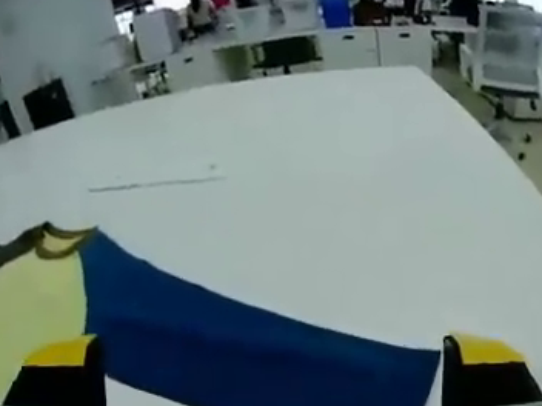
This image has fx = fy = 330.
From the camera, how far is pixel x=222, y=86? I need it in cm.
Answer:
The depth is 104.9 cm.
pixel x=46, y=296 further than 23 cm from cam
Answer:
Yep
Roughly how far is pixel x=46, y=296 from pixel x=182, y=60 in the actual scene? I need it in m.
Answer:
I'd say 2.268 m.
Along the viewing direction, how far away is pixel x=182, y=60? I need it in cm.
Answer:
I'd say 224.3 cm.
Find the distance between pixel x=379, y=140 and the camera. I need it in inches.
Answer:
That's 21.6 in.
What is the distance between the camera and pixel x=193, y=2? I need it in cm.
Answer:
I'd estimate 417.1 cm.
